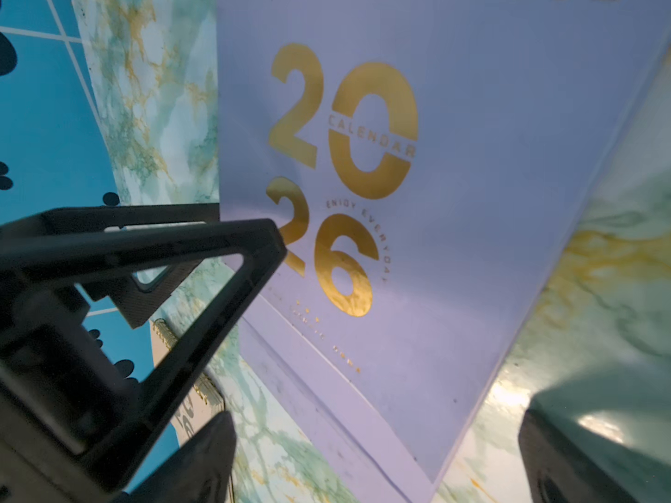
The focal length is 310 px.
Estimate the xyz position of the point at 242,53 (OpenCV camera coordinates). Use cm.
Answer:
(-4.1, -8.3, 14.4)

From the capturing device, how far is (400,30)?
0.087m

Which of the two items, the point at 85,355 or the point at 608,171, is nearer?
the point at 608,171

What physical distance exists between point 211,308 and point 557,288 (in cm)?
10.6

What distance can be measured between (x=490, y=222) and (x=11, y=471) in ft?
0.427

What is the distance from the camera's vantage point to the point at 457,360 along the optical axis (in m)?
0.102

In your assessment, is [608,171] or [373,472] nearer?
[608,171]

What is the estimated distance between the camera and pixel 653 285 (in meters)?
0.063

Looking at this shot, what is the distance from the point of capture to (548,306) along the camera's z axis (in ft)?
0.260

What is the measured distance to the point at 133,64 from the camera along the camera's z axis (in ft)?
0.855

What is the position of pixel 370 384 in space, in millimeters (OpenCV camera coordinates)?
(16, 55, 136)

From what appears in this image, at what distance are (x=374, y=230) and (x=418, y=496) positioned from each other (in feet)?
0.365

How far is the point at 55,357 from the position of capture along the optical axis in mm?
87

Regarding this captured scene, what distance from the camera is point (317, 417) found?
17.8 cm

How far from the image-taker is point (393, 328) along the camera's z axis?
11.9cm

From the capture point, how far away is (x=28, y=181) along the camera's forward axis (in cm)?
38.3

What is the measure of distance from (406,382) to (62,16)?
19.37 inches

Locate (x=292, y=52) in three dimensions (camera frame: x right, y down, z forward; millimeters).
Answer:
(-15, -70, 120)

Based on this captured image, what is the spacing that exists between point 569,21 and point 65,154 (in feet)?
1.620

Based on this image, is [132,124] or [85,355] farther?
[132,124]

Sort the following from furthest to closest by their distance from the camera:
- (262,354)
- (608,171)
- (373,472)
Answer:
1. (262,354)
2. (373,472)
3. (608,171)

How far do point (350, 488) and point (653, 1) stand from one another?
0.693 ft

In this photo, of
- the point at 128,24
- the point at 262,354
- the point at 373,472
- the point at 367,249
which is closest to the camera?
the point at 367,249
